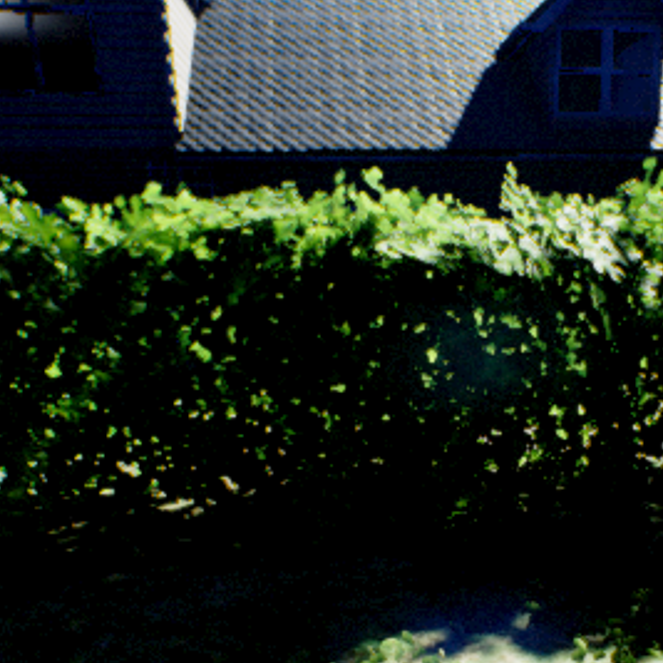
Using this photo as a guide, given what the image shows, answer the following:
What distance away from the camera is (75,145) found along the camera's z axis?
15.1 metres

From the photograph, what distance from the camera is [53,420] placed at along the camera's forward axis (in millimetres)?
5569

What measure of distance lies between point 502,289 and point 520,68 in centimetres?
1185

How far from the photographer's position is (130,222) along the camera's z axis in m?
5.58

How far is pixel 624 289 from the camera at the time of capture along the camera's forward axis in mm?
5439

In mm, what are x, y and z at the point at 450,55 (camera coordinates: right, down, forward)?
(2517, -5288, 16869)

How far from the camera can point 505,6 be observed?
18.3m

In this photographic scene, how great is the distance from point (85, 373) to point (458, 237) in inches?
105

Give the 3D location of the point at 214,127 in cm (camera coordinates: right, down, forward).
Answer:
(-182, -333, 1524)

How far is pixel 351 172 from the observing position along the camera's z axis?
1501 centimetres

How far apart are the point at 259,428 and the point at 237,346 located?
24.5 inches

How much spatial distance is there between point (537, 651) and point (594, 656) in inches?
11.8

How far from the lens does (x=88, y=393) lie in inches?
228

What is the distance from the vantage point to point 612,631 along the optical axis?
12.4 feet

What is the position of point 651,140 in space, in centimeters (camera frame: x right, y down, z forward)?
(597, -348, 1479)

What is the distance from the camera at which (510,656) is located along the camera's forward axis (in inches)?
148

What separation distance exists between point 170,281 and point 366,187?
1010 centimetres
